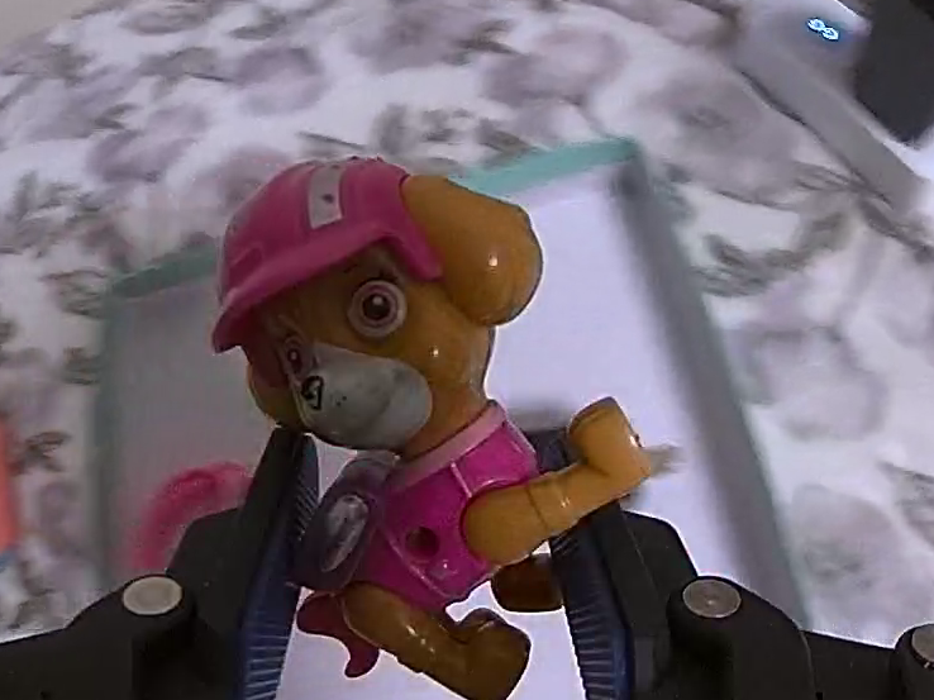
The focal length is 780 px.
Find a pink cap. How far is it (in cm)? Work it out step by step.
Pixel: (313, 218)
Edges: (217, 271), (405, 207)
Size in pixels = sqrt((405 - 217)^2 + (271 - 207)^2) = 199 px
True size: about 2.6 cm
Distance from the camera = focal length * true size / size in pixels = 780 * 2.6 / 199 = 10.2 cm
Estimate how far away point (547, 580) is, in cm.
11.1
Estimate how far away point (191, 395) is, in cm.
31.2
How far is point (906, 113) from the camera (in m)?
0.255
